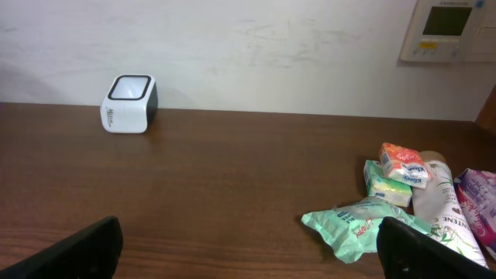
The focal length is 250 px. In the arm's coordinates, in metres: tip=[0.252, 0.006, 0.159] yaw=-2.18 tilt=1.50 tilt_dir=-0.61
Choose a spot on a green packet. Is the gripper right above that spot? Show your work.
Green packet: pixel (346, 225)
Going straight down, the gripper lands: below the picture
Gap right in the picture ≈ 0.110 m
Gap up in the picture ≈ 0.123 m
Picture right, in the arm's axes = (cos(yaw), sin(yaw)) = (cos(-2.18), sin(-2.18)) = (-0.572, -0.820)
Picture up, in the arm's axes = (-sin(yaw), cos(yaw)) = (0.820, -0.572)
Move = gap right * picture right + gap up * picture up = 0.110 * (-0.572, -0.820) + 0.123 * (0.820, -0.572) = (0.038, -0.161) m
New position = tip + move = (0.252, 0.006) + (0.038, -0.161) = (0.290, -0.155) m
Length of the move = sqrt(0.038^2 + (-0.161)^2) = 0.165 m
Lined up (within 0.02 m)? 0.165 >= 0.02, so no
